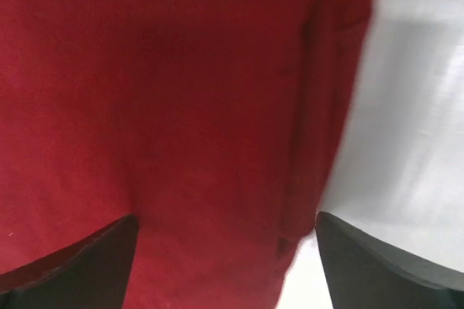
gripper has to go left to reach the red cloth at [181, 103]? True or false?
=> True.
In gripper-forward terms, how far away is the red cloth at [181, 103] from the tips? Tell me briefly.
=> About 2.5 cm, forward only.
